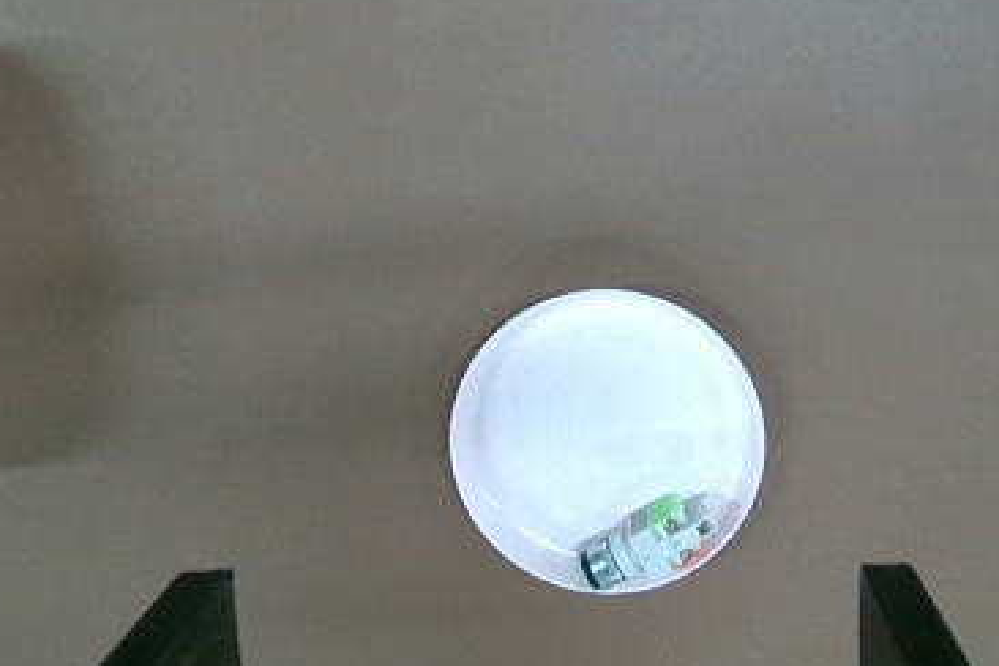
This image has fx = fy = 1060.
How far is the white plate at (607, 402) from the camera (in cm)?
62.2
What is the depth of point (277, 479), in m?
0.64
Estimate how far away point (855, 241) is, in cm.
61.5
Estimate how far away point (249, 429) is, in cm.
63.9
